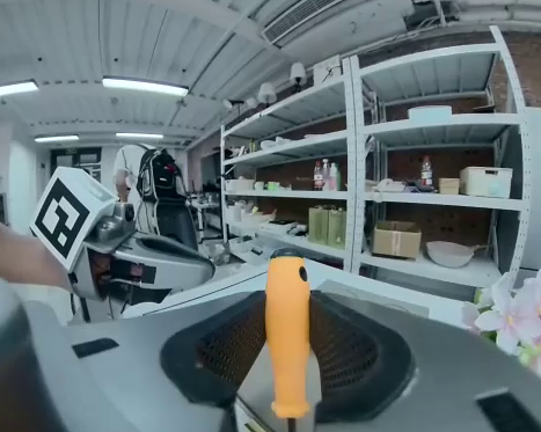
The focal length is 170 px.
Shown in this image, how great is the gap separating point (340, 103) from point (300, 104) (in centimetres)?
37.0

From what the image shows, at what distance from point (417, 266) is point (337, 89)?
1368mm

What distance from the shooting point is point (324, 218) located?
4.197 feet

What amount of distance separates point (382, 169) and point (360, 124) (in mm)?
602

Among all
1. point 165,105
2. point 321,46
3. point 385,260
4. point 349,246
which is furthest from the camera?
point 165,105

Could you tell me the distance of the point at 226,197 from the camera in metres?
2.664

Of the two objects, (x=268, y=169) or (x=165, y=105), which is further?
(x=165, y=105)

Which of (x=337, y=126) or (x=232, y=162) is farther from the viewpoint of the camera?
(x=232, y=162)

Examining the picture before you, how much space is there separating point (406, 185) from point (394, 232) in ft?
0.973

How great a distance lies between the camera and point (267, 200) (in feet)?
8.707

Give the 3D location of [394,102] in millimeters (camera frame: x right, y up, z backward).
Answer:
(1089, 1015, -1157)

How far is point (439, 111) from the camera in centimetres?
58.5

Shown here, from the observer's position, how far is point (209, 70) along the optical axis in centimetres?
208.7

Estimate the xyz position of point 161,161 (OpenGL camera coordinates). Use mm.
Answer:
(-751, 363, -1081)

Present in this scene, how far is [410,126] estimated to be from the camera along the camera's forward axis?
720 mm

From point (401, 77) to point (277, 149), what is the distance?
1.174m

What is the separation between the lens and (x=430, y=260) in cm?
83.8

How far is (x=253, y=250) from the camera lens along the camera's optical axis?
180.1cm

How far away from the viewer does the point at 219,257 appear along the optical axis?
251.7 centimetres

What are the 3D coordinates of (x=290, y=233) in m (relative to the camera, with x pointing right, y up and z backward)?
(0.182, -0.163, -1.618)

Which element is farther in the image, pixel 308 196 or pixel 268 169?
pixel 268 169

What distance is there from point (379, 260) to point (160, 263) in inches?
45.52

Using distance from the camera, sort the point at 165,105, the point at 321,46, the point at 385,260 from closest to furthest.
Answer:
the point at 385,260, the point at 321,46, the point at 165,105
